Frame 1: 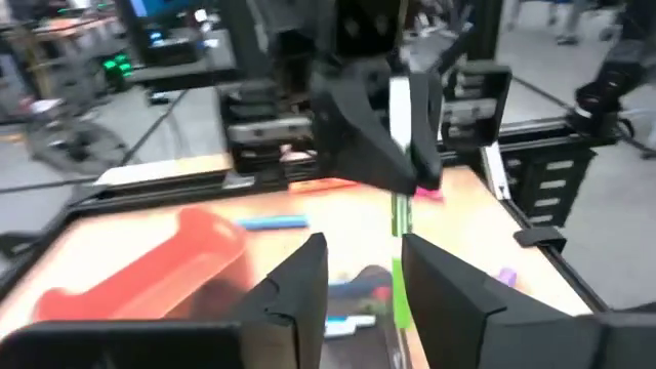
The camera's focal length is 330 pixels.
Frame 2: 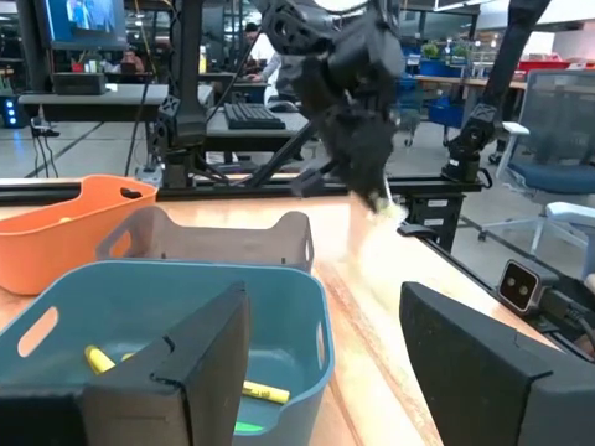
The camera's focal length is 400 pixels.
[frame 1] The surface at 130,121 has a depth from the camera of 332.9cm.
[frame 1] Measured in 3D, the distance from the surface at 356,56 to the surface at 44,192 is 315.0cm.
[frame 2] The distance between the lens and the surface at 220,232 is 48.0cm.
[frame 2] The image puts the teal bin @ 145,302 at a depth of 33.8cm.
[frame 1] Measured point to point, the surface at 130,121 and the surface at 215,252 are 350.2cm apart.
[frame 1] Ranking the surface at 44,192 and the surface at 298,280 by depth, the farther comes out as the surface at 44,192.
